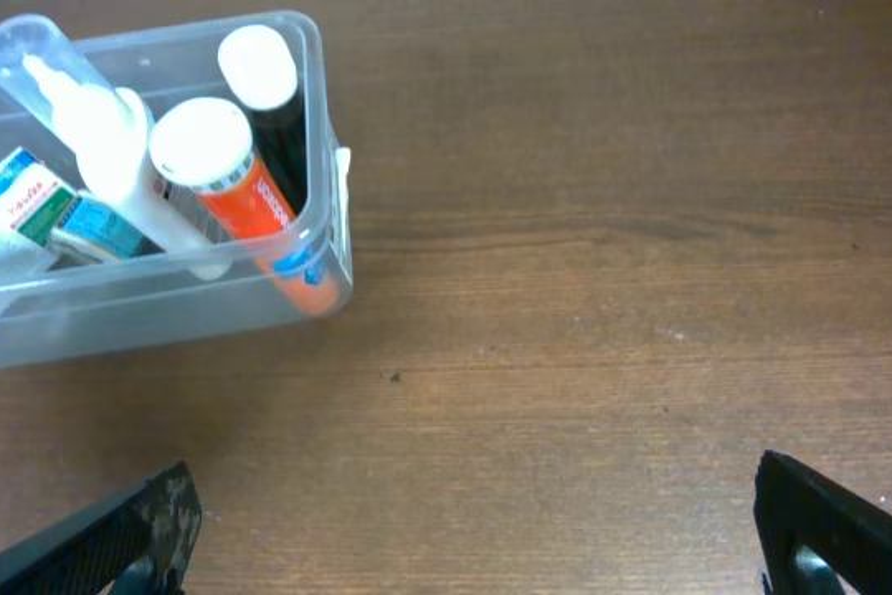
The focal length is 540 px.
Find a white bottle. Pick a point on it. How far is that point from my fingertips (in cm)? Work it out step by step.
Where the fingertips would meet: at (453, 492), depth ≈ 9.5 cm
White bottle: at (98, 114), depth ≈ 21.8 cm
Ahead = object depth - fingertip depth = 21.8 - 9.5 = 12.3 cm
Right of the fingertips ≈ -14.6 cm
Down from the fingertips ≈ -10.9 cm
Total distance = sqrt(ahead^2 + right^2 + down^2) = sqrt(12.3^2 + (-14.6)^2 + (-10.9)^2) = 22.0 cm
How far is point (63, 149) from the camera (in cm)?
31.1
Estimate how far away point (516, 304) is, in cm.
30.2
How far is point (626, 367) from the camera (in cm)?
28.4
